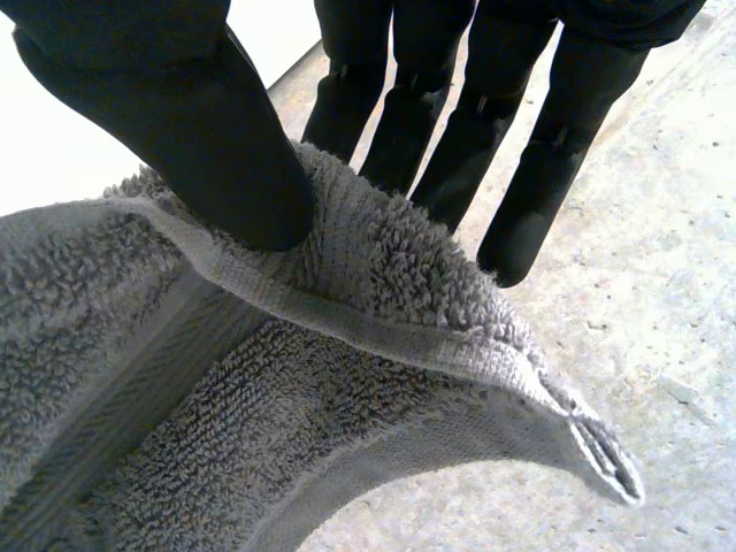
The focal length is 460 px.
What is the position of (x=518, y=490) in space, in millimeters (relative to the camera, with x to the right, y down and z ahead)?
(201, 285, 587)

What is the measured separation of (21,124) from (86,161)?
11.3 centimetres

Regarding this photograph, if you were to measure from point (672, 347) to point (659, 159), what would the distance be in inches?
11.07

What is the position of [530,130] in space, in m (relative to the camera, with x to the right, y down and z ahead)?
(0.274, -0.233, 0.742)

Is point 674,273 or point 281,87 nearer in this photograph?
point 674,273

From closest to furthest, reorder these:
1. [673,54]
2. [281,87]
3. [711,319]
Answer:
[711,319] < [673,54] < [281,87]

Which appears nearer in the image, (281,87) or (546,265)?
(546,265)

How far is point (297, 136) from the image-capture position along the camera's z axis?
883 mm

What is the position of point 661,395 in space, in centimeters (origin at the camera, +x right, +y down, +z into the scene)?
(38.1, 15.7, 57.4)

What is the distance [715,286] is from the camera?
594 mm

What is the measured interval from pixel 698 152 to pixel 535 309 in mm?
333

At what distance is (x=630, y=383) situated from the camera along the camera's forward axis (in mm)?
588

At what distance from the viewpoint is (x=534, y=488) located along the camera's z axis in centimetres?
58.2

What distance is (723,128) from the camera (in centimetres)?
65.4

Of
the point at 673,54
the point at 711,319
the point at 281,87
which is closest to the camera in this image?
the point at 711,319

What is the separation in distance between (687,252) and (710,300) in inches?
2.78

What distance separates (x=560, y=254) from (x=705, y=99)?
1.064 ft

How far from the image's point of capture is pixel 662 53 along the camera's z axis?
717 mm

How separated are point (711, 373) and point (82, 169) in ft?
3.346

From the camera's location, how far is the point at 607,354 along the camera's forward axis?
606 mm

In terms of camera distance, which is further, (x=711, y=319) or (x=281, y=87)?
(x=281, y=87)

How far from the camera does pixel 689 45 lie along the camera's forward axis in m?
0.708

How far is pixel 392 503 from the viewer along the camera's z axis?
2.053ft
